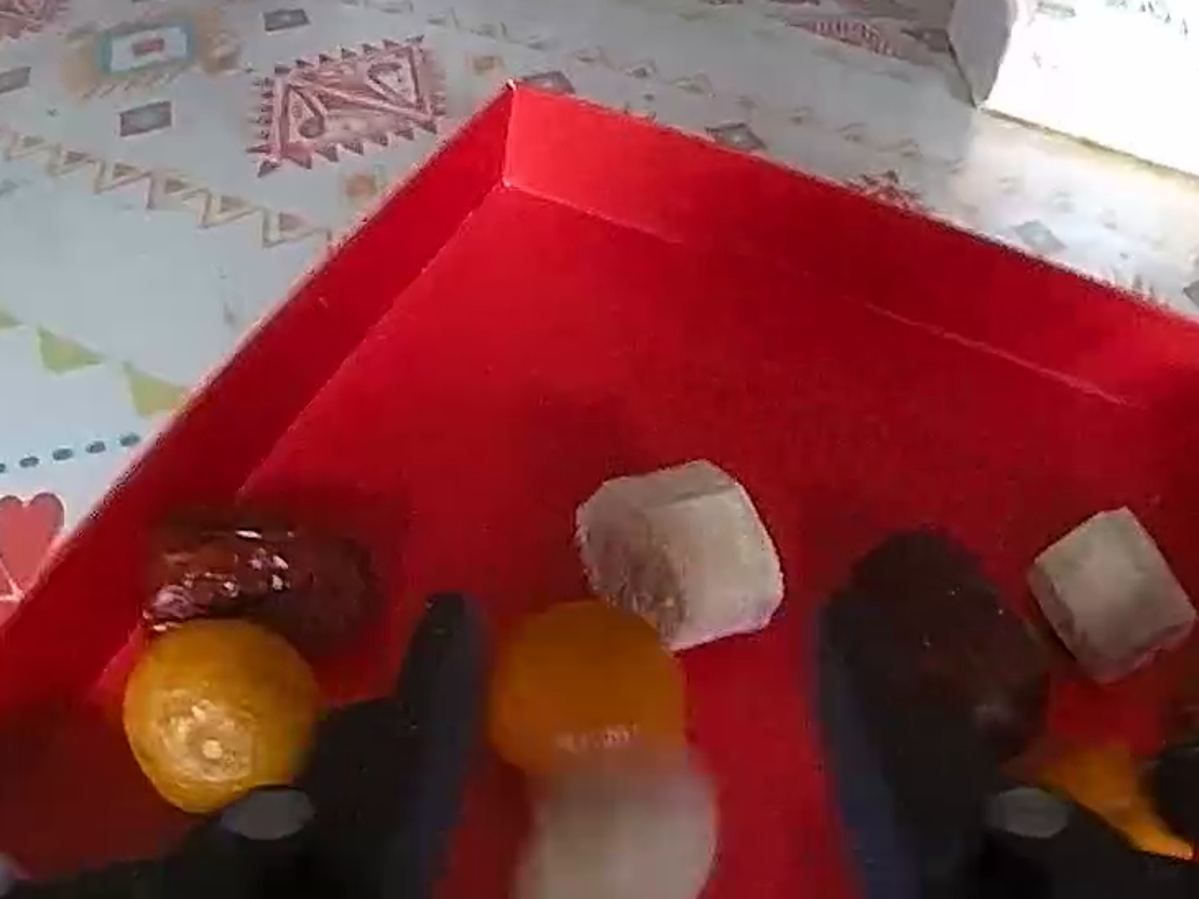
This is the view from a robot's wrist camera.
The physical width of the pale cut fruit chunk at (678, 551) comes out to 3.4 cm.
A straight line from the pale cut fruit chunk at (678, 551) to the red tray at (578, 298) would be 10.5 cm long.
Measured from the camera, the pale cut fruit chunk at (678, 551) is 17.3 cm away.
